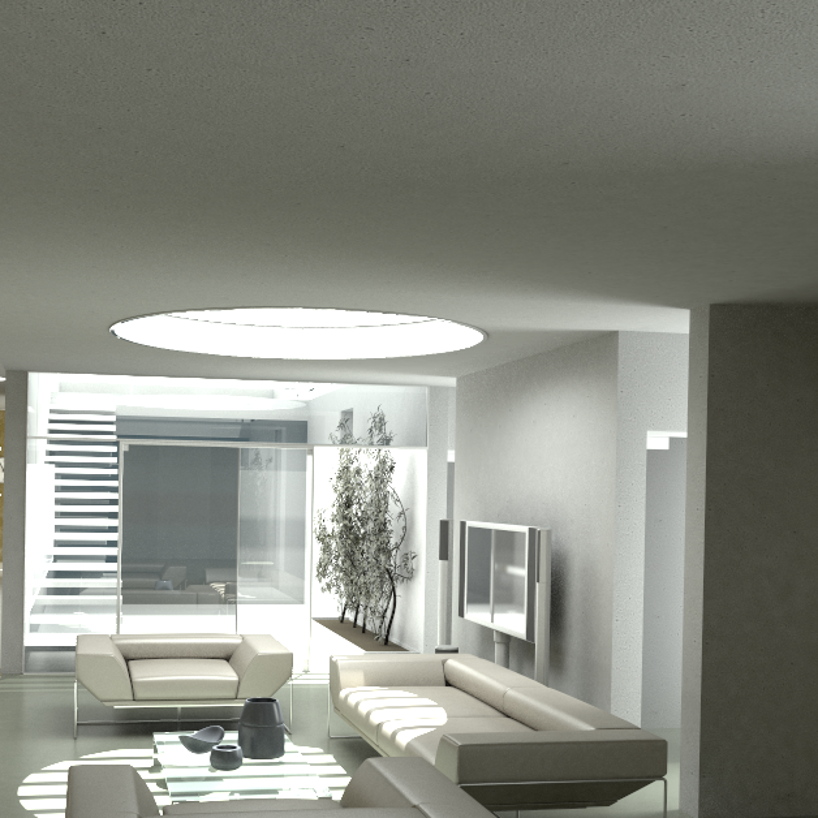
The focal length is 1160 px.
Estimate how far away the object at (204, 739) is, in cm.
650.5
